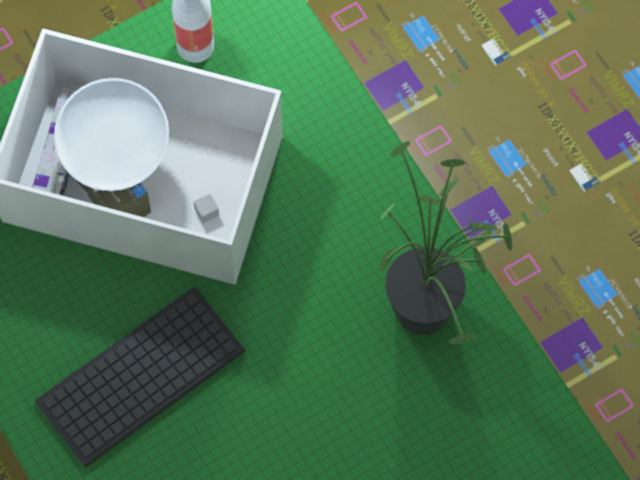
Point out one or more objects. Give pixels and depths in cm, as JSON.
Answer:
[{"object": "bowl", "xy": [111, 134], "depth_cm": 346.2}]

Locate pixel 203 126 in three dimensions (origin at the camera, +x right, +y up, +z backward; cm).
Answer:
(-18.5, 18.0, -357.2)

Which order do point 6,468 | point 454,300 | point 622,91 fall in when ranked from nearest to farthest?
point 454,300, point 6,468, point 622,91

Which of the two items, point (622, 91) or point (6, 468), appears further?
point (622, 91)

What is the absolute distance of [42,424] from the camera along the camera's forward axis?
339.6 centimetres

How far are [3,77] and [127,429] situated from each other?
1.163 meters

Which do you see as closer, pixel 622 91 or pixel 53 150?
pixel 53 150

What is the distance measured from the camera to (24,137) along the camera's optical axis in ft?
11.455

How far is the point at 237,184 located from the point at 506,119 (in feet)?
2.992

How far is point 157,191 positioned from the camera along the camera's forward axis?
3.531 meters

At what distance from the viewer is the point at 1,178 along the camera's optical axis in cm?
341.7

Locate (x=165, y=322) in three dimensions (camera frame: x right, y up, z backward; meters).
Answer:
(-0.236, -0.126, -3.437)

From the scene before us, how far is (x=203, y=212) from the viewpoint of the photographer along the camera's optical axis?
3.486m

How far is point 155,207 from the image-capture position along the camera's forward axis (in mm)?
3521

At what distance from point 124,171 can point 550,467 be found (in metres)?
0.788

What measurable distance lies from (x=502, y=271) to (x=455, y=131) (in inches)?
11.65

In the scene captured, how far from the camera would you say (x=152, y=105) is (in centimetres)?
344.3

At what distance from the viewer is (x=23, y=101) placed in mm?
3426
